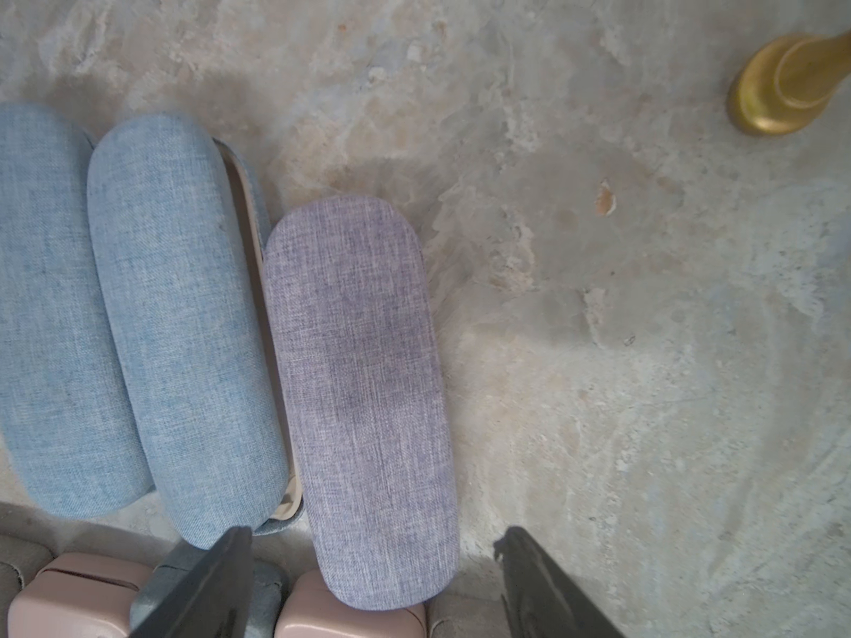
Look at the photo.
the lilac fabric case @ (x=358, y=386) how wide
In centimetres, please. 6.0 cm
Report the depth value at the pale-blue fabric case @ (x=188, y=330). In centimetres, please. 13.3 cm
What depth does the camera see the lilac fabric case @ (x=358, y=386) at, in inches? 5.2 in
